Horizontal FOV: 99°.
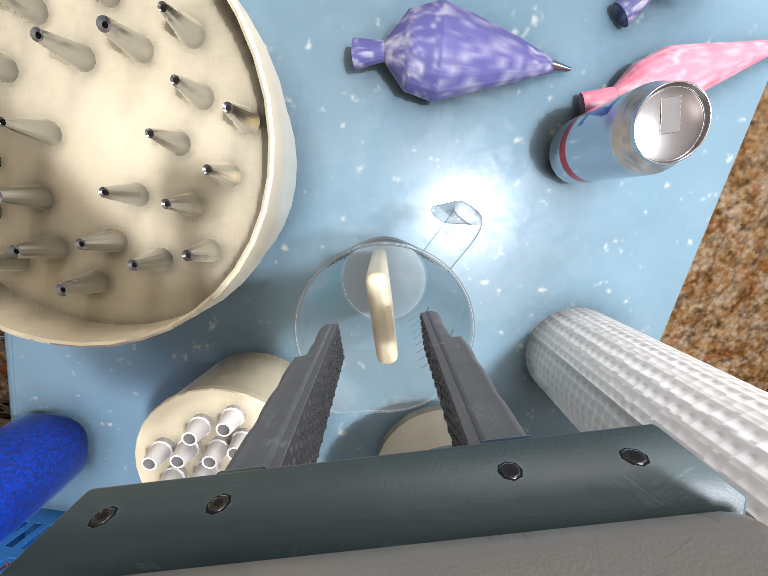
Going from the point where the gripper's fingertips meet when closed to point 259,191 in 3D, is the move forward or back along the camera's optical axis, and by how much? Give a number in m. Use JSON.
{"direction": "forward", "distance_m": 0.048}

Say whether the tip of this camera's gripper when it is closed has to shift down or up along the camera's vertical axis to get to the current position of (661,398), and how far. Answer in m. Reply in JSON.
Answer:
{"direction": "down", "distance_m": 0.047}

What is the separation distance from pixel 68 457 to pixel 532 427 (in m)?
0.58

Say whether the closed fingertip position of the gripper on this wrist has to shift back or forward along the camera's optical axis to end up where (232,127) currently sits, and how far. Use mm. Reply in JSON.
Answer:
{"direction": "forward", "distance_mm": 38}

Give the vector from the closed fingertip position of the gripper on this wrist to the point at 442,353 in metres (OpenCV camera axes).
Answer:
(0.027, -0.001, -0.063)

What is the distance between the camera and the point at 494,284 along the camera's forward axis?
384 millimetres

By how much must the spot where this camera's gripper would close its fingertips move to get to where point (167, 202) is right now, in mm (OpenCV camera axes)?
(-154, -91, 29)

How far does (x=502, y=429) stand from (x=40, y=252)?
0.34m

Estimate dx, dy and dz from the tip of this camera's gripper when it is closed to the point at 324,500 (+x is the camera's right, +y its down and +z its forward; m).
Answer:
(-0.010, 0.011, -0.143)

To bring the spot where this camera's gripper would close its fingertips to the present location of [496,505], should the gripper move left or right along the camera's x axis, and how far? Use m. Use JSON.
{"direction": "right", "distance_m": 0.021}

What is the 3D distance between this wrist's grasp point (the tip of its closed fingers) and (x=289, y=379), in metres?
0.08

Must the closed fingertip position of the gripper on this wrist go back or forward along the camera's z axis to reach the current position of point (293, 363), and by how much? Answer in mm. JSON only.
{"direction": "back", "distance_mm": 53}

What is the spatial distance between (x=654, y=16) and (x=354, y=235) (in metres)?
0.37

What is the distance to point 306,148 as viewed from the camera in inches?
13.74

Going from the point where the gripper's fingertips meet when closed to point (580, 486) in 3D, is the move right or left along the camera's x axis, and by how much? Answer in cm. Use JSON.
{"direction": "right", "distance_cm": 3.7}

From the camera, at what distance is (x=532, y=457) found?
0.219 ft

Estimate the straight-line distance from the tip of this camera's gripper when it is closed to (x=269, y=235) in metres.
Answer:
0.12

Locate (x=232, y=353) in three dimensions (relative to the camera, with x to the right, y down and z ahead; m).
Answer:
(-0.187, 0.081, 0.403)

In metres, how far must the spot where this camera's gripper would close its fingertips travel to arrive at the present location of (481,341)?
0.23

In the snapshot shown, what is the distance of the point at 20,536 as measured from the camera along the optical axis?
0.46 meters
